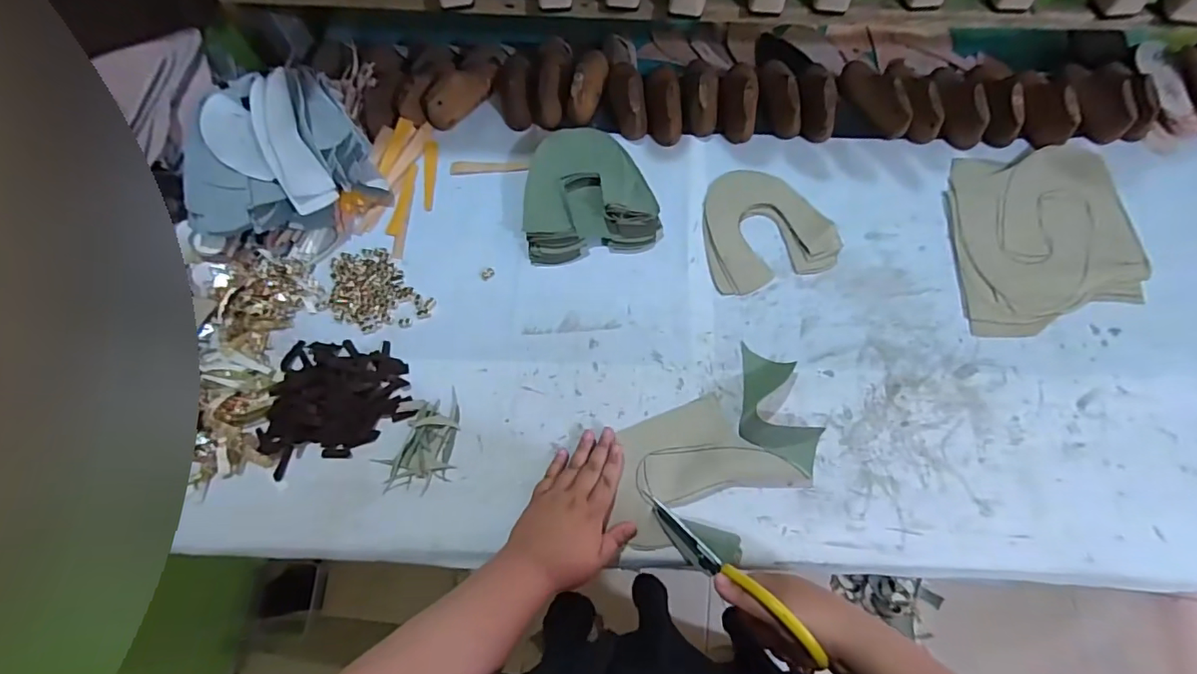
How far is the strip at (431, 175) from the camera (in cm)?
74.0
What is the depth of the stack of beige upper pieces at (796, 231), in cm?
67.8
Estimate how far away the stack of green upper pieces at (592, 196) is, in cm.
68.4
